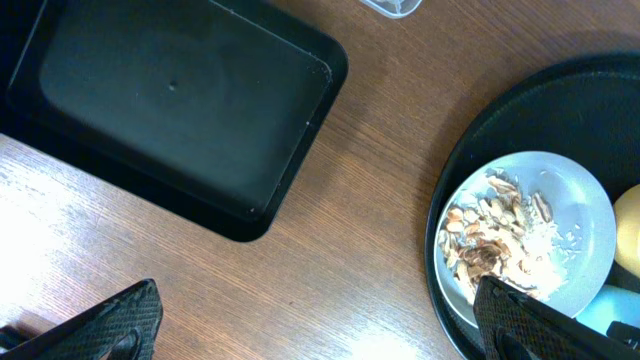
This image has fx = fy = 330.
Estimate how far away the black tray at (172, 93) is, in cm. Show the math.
Physical size: about 26.5 cm
Edge pixels: (36, 22), (308, 149)
Size in pixels = sqrt((308 - 36)^2 + (149 - 22)^2) = 300 px
Distance from the camera = focal length * physical size / size in pixels = 330 * 26.5 / 300 = 29.1 cm
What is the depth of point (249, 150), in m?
0.31
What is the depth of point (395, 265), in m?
0.33
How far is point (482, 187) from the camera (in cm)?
32.1
